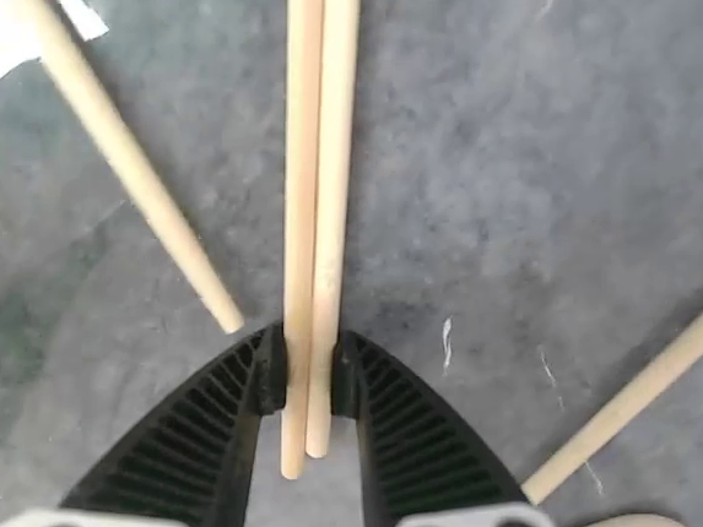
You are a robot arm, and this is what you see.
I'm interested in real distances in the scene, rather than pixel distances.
The segment joining pixel [558, 135] and pixel [184, 526] has a length of 0.085 m.
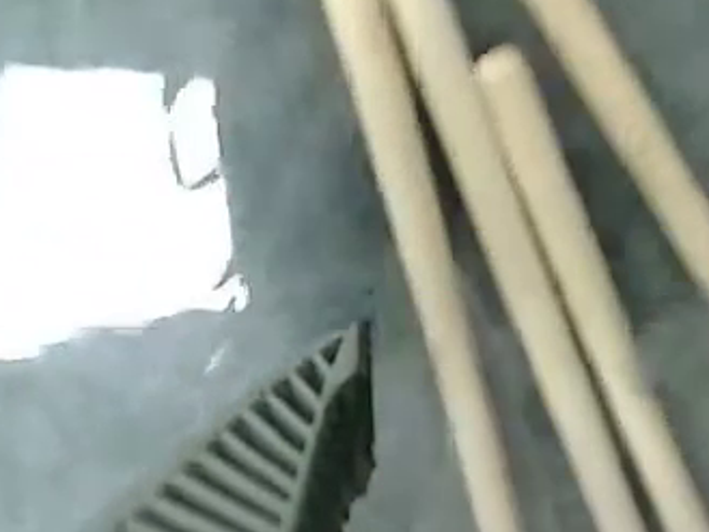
The segment joining pixel [701, 429] and pixel [408, 313] has a length of 0.043 m.
